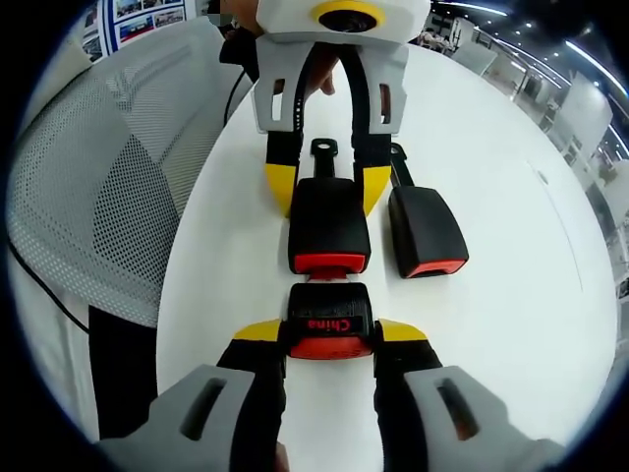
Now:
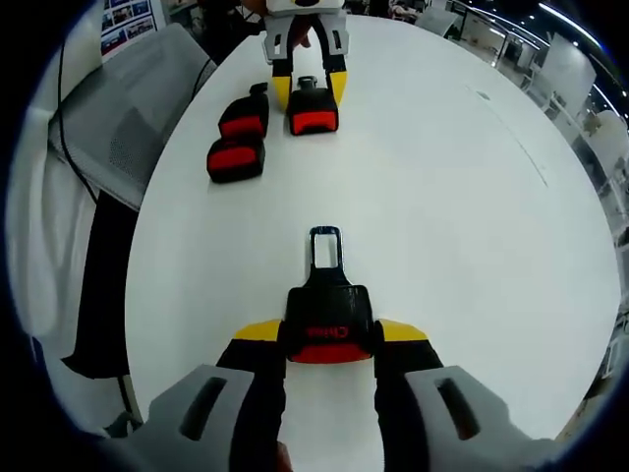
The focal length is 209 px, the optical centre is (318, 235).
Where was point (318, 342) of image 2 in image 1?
moved
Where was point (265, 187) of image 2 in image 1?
hidden
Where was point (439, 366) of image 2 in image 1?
on the gripper
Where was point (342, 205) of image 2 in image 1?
hidden
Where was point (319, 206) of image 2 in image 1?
hidden
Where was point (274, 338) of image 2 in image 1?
on the gripper
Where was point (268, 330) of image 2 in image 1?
on the gripper
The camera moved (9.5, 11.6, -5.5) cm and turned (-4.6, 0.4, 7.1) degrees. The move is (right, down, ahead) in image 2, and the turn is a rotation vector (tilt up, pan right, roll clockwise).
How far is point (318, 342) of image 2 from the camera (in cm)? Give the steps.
In image 1: it moved, so can't triangulate
Depth by eye ≈ 9.9 cm
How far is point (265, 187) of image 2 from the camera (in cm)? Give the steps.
In image 1: hidden, so can't triangulate
Depth by eye ≈ 17.4 cm
